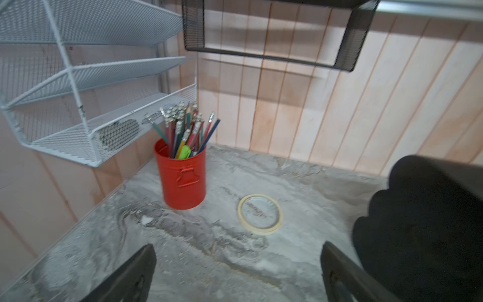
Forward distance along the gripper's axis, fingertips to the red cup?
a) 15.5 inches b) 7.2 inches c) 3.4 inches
b) 7.2 inches
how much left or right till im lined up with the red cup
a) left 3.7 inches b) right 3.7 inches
a) left 3.7 inches
